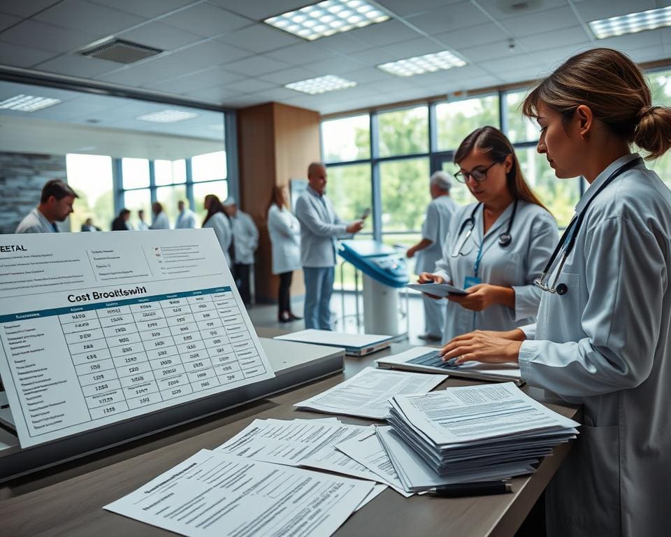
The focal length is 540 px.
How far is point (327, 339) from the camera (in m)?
1.546
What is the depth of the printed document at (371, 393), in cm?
111.4
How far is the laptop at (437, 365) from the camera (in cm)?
123.8
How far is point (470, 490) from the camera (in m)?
0.699
